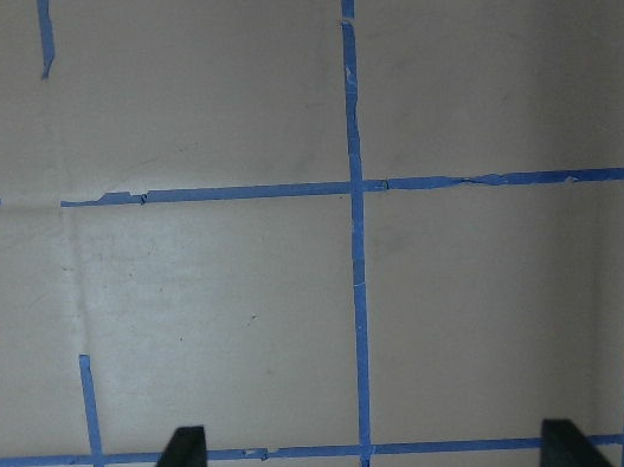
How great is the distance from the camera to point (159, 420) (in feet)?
1.642

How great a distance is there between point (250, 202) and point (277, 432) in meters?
0.210

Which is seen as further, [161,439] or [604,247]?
[161,439]

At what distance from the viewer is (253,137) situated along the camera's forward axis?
45.4 cm

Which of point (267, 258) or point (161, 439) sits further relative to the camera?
point (161, 439)

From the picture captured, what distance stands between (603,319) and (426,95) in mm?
247

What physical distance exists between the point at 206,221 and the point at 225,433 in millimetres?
194

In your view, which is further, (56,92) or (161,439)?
(161,439)

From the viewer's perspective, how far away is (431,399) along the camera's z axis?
484mm

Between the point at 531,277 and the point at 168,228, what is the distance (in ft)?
1.024

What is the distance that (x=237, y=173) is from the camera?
0.459 m

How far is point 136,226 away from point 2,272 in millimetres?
126

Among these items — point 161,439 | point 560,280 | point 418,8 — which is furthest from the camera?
point 161,439

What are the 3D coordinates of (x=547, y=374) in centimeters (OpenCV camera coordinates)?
(20.8, 12.5, 47.5)

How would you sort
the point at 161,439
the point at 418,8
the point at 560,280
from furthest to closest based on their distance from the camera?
the point at 161,439 > the point at 560,280 > the point at 418,8

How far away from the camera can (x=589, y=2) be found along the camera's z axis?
0.423 metres

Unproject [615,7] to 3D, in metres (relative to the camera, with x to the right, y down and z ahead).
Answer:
(0.240, -0.179, 0.422)

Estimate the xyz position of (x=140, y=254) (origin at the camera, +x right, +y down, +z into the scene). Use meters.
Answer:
(-0.147, 0.018, 0.475)

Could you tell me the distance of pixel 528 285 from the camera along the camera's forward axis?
0.463 metres

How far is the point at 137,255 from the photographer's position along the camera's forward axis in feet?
1.560

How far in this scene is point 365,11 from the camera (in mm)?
433

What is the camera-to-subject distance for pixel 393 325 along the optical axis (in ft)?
1.558

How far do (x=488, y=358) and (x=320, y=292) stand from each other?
0.523 ft
